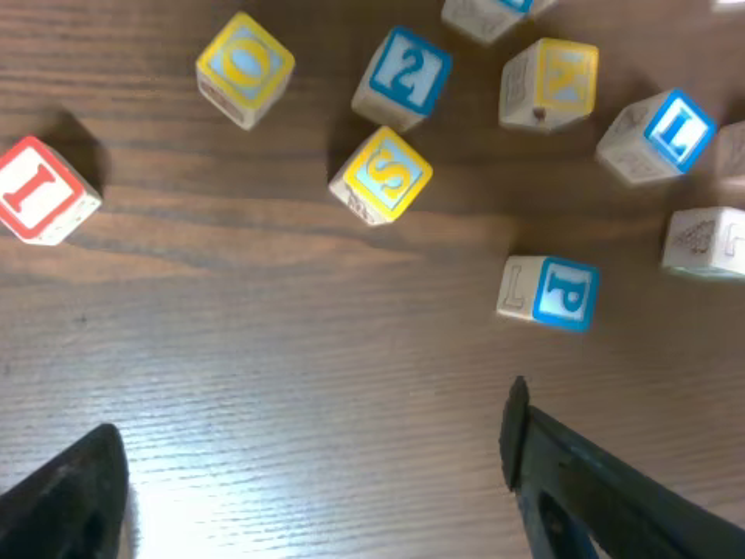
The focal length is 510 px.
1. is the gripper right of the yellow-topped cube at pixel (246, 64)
yes
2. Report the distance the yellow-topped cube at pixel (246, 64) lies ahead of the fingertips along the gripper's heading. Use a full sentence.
For the fingertips to be even with the yellow-topped cube at pixel (246, 64), the arm must advance 14.5cm.
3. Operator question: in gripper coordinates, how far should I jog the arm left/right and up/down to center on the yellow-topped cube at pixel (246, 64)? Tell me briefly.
The gripper should go 2.5cm to the left and 6.5cm up.
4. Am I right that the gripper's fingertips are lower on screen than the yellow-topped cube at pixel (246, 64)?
Yes.
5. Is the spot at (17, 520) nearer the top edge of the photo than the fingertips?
No.
